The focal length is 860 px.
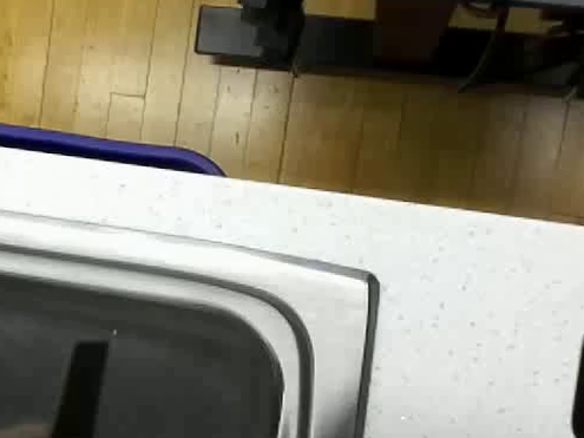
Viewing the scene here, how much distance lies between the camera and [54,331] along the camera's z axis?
0.66 metres

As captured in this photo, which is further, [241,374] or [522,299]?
[241,374]

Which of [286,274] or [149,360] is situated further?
[149,360]

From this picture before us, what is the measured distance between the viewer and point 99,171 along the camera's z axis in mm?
526

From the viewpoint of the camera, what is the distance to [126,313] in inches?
25.68

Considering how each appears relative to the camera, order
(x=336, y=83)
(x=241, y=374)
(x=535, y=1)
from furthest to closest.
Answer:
(x=336, y=83), (x=241, y=374), (x=535, y=1)

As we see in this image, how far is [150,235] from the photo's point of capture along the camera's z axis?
0.52 meters

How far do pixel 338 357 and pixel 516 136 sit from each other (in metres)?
0.93

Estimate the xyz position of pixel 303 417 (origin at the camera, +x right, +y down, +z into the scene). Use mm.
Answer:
(7, 119, 516)

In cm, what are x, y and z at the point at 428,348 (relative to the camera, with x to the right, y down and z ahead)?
(7.8, 7.6, 51.0)

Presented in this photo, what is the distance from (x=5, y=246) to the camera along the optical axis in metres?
0.53

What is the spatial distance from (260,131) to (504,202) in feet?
1.29

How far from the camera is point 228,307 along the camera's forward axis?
0.52 meters

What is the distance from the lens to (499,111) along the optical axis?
1.37m

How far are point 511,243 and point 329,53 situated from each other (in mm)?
860

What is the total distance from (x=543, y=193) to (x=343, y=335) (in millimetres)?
930

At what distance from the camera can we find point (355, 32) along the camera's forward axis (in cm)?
131.8

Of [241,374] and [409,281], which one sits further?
[241,374]

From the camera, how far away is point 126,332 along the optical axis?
25.71 inches

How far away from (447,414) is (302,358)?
8.9 cm

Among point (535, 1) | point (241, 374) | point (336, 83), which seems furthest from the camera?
point (336, 83)

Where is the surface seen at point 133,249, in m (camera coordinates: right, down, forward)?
(-0.097, 0.019, 0.521)

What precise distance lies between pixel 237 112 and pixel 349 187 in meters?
0.22
